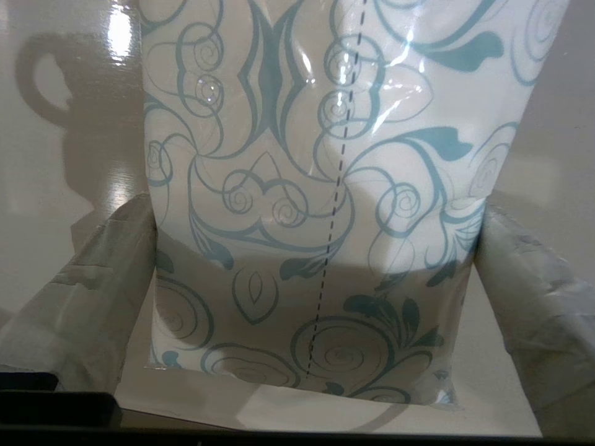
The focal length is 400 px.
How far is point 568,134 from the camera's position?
0.15m

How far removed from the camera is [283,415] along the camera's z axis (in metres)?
0.20

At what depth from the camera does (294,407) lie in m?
0.20

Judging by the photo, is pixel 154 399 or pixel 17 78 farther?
pixel 154 399

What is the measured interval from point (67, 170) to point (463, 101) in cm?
14.8

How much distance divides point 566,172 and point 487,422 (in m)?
0.12

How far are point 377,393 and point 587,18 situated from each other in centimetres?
14.4

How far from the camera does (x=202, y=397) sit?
20.1cm

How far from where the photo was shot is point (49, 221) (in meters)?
0.17

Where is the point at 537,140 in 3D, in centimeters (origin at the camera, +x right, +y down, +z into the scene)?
(8.7, -3.0, 15.0)

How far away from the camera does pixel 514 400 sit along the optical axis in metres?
0.19

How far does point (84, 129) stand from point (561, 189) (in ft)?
0.61

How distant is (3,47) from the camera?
0.14 m

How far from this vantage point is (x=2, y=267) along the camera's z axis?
0.18 meters

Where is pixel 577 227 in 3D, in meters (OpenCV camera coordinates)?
(0.109, 0.002, 0.161)

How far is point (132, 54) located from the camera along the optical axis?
0.472 feet

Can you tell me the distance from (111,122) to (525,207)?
0.537 ft

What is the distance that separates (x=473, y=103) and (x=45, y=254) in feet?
0.59

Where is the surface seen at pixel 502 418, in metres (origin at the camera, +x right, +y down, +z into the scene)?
(0.097, 0.093, 0.194)

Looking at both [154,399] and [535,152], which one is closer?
[535,152]
